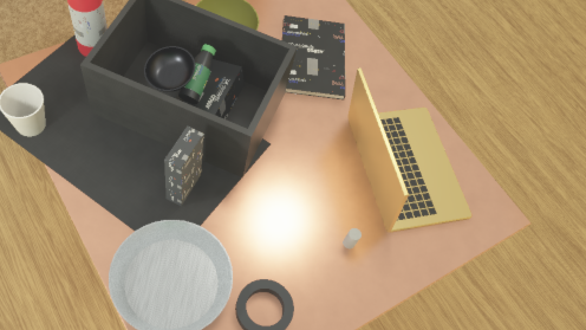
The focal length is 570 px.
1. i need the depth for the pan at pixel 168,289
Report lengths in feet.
3.6 feet
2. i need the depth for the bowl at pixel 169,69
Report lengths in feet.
4.1 feet
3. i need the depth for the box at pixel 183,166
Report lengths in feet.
3.5 feet
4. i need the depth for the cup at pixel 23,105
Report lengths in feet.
4.0 feet
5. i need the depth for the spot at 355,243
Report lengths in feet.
4.0 feet
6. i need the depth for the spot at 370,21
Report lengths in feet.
8.2 feet
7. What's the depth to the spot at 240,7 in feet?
4.8 feet
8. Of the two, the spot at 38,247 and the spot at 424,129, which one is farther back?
the spot at 38,247
